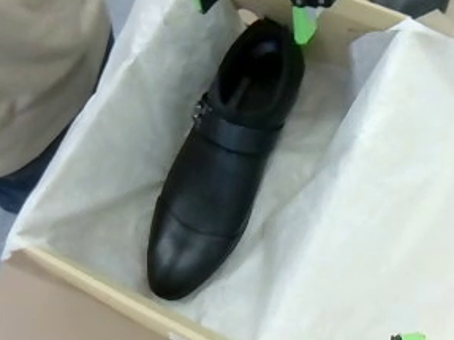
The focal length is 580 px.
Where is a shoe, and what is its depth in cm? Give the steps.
Location: (228, 155)
Opposite edges: (167, 298), (277, 24)
Apparent size = √((277 - 167)² + (298 - 24)²) = 295 px
Physical size ≈ 26.8 cm
Depth = focal length × physical size / apparent size = 580 × 26.8 / 295 = 52.7 cm
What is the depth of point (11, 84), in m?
0.642
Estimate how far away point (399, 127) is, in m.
0.445
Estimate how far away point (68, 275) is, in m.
0.424
